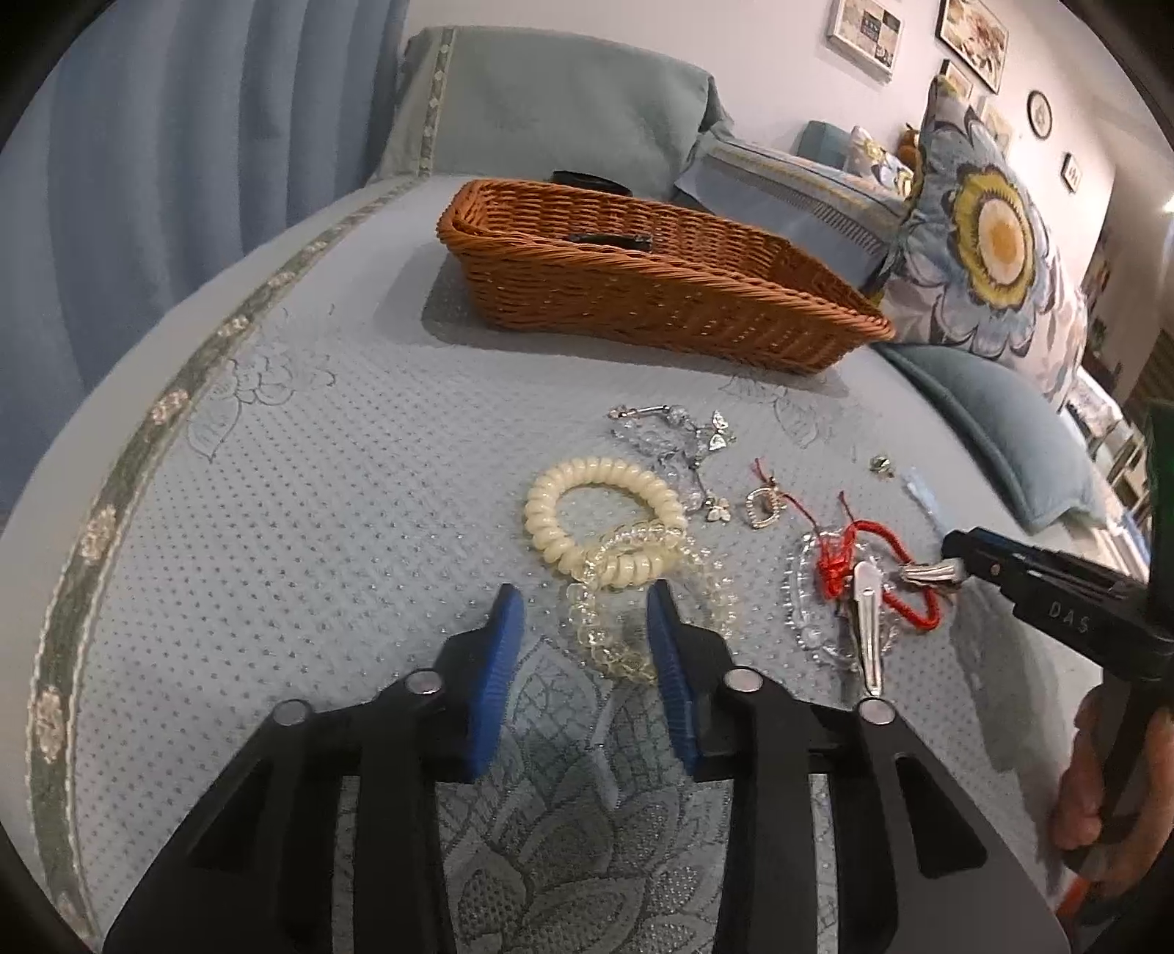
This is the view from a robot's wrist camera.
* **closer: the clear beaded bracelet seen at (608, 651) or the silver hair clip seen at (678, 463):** The clear beaded bracelet
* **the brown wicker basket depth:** 19.9 cm
